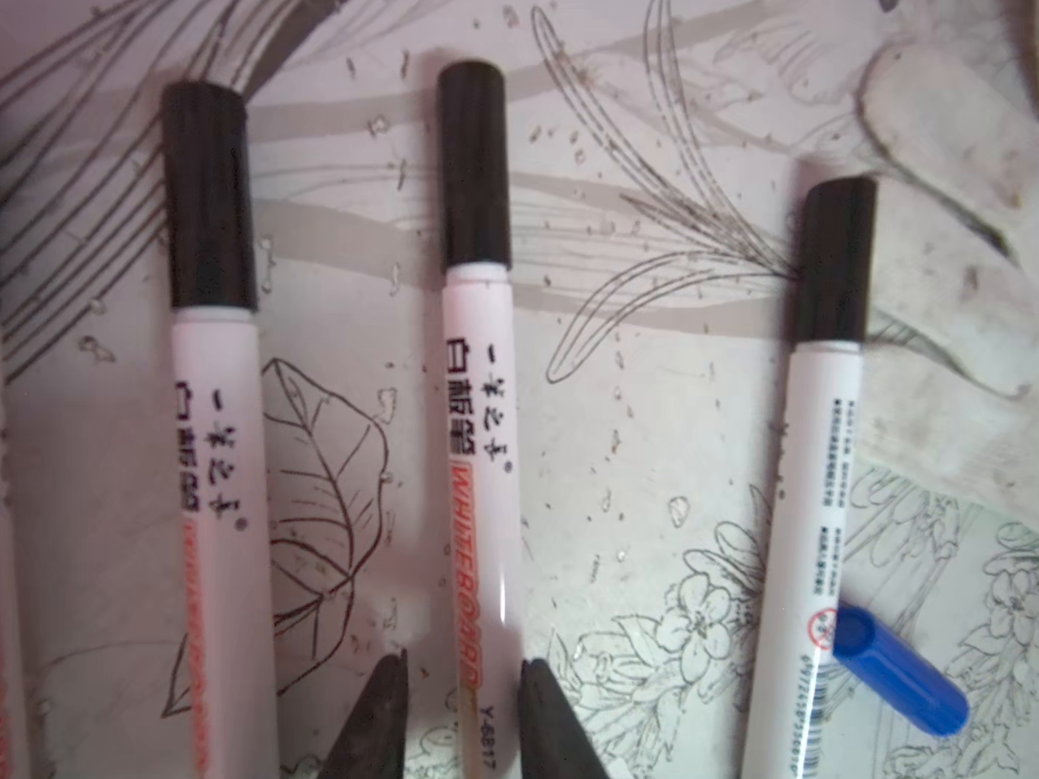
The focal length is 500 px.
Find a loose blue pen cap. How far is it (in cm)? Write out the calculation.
Position in the image: (893, 680)
Edges: (877, 694), (913, 651)
Apparent size = √((913 − 877)² + (694 − 651)²) = 56 px
Actual size ≈ 1.3 cm
Depth = focal length × actual size ÷ apparent size = 500 × 1.3 ÷ 56 = 11.6 cm
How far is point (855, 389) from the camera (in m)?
0.110
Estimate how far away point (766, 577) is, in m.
0.121
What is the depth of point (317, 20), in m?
0.094
